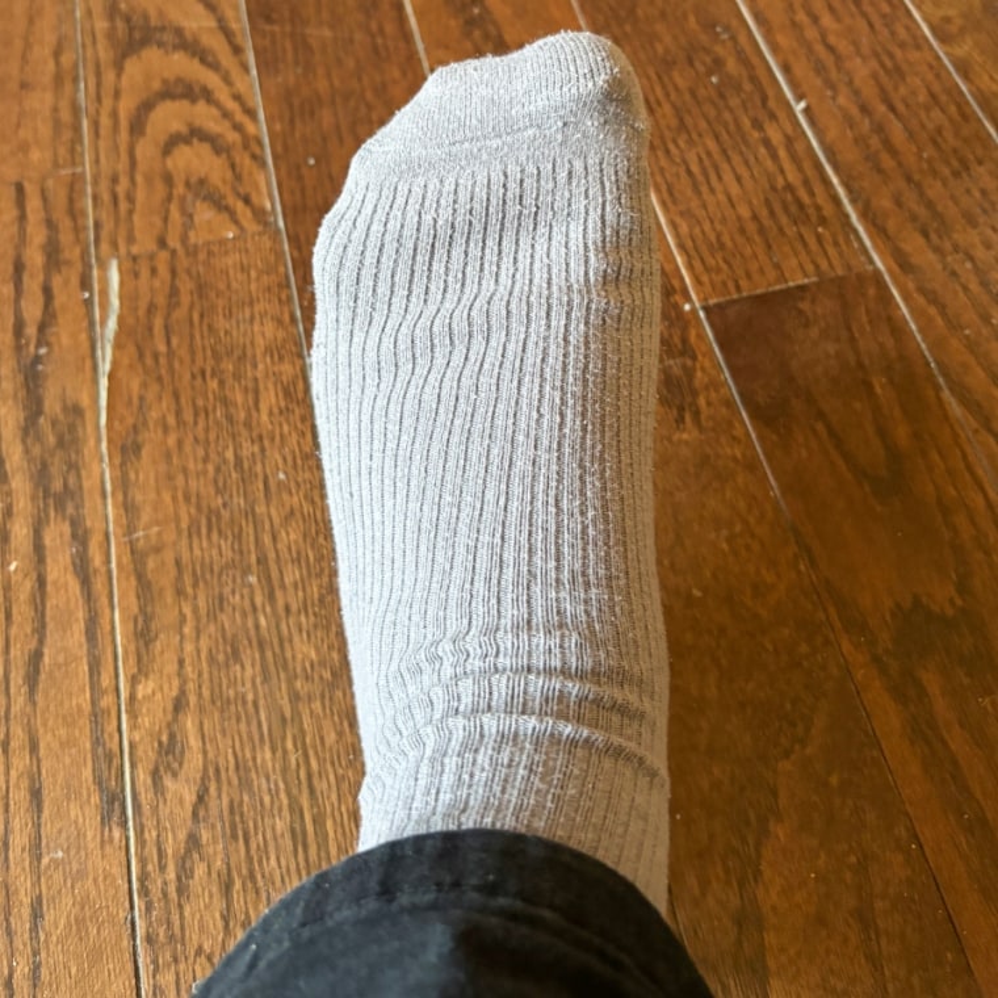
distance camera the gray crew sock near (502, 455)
18.7 in

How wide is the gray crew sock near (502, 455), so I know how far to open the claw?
3.8 in

